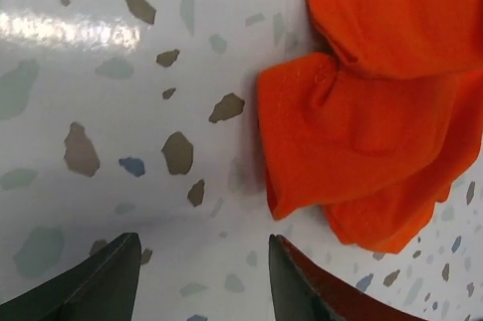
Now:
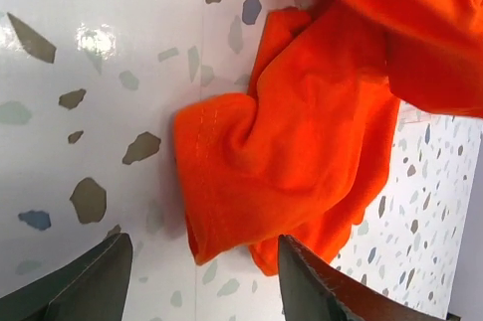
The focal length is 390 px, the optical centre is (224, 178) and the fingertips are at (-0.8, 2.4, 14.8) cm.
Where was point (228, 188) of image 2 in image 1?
[306, 147]
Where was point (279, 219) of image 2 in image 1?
[355, 181]
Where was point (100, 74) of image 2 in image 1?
[192, 36]
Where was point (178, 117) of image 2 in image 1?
[262, 78]
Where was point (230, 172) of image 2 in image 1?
[309, 132]
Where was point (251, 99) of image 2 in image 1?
[332, 62]
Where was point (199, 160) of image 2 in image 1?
[280, 119]
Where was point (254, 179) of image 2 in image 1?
[332, 139]
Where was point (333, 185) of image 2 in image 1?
[415, 150]
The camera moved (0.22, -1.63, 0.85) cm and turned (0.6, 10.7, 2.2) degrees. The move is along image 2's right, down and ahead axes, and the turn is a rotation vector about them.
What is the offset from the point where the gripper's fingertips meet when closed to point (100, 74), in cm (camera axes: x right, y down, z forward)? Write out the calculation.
Same point in image 1: (192, 36)
Lens distortion: small
With the camera's turn undone = (192, 36) rotated by (-0.6, -10.7, -2.2) degrees = (111, 39)
Parallax in y = 39 - 74 = -35 px
Pixels from centre = 39 - 178 = -139 px
Depth = (focal length · move down - pixels from centre · move ahead) / parallax = (390 · (-1.63) - (-139) · 0.85) / (-35) = (-635.7 - (-118.15)) / (-35) = -517.55 / (-35) = 14.8 cm
Right of the camera = (x - centre x) · depth / focal length = (100 - 224) · 14.8 / 390 = -4.7 cm
Down from the camera = (y - centre y) · depth / focal length = (74 - 178) · 14.8 / 390 = -3.9 cm
Offset = (right, down, depth) - fingertips = (-4.7, -3.9, 14.8) - (-0.8, 2.4, 14.8) = (-3.9, -6.3, 0.0) cm
Would closing now pinch that exact spot? no
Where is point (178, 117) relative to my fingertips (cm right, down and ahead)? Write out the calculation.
Same point in image 1: (262, 78)
Lens distortion: small
With the camera's turn undone = (262, 78) rotated by (-0.6, -10.7, -2.2) degrees = (185, 82)
Parallax in y = 82 - 117 = -35 px
Pixels from centre = 82 - 178 = -96 px
Depth = (focal length · move down - pixels from centre · move ahead) / parallax = (390 · (-1.63) - (-96) · 0.85) / (-35) = (-635.7 - (-81.6)) / (-35) = -554.1 / (-35) = 15.8 cm
Right of the camera = (x - centre x) · depth / focal length = (178 - 224) · 15.8 / 390 = -1.9 cm
Down from the camera = (y - centre y) · depth / focal length = (117 - 178) · 15.8 / 390 = -2.5 cm
Offset = (right, down, depth) - fingertips = (-1.9, -2.5, 15.8) - (-0.8, 2.4, 14.8) = (-1.1, -4.9, 1.0) cm
Would closing now pinch that exact spot? no
